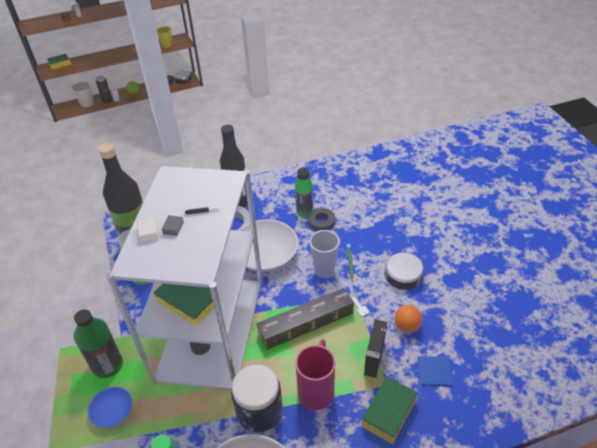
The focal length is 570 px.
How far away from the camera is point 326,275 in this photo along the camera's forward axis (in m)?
1.281

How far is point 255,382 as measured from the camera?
1003mm

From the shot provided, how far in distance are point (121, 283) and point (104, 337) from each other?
0.253 m

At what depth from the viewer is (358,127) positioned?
2.684 meters

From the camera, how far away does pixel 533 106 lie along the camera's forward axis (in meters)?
1.726

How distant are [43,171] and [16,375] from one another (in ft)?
3.353

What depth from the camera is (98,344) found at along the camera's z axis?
3.460 ft

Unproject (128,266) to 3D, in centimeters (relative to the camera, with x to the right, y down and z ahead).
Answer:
(-26.6, 6.6, 89.7)

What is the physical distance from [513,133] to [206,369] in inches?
43.10

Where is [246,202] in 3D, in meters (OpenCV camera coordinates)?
(-0.132, -0.054, 1.452)

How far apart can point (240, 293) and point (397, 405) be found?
41.9 centimetres

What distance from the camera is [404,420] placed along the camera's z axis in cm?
103.4

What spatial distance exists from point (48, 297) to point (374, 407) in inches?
56.71

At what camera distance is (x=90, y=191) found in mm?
2426

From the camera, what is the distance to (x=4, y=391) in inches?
70.41

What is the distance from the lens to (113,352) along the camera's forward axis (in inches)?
43.38

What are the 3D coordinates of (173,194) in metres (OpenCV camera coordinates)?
(-0.221, -0.052, 1.010)

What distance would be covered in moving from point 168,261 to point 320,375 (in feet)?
1.315
